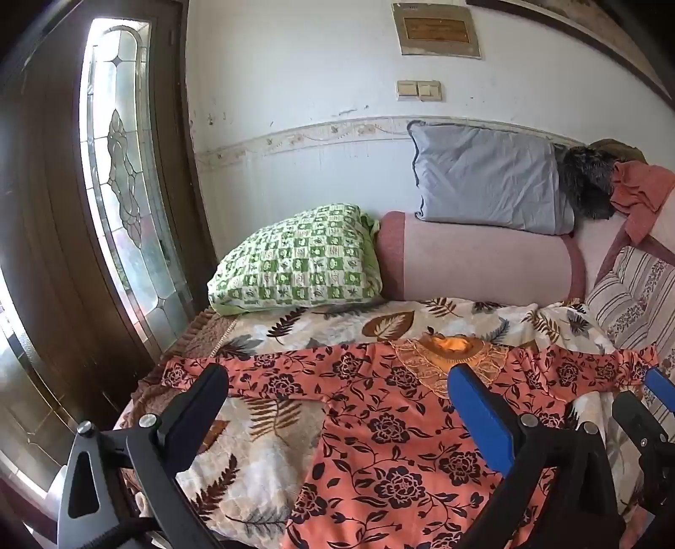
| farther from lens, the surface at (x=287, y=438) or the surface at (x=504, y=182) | surface at (x=504, y=182) |
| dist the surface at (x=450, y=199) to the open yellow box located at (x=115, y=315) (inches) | no open yellow box in view |
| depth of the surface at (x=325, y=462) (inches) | 13.4 |
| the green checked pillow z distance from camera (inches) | 28.1 |
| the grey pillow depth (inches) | 27.9 |
